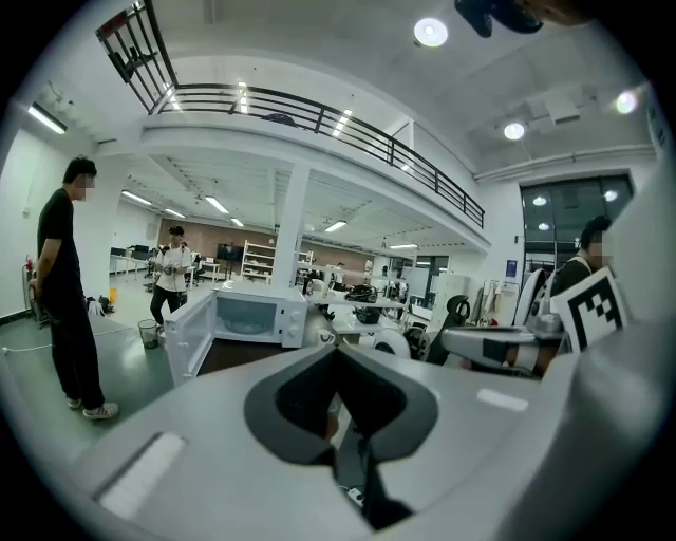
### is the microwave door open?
yes, it's open

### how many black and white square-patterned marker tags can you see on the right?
just one

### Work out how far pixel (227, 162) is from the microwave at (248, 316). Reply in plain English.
It comes to 265 cm.

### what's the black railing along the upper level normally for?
stopping people from falling off

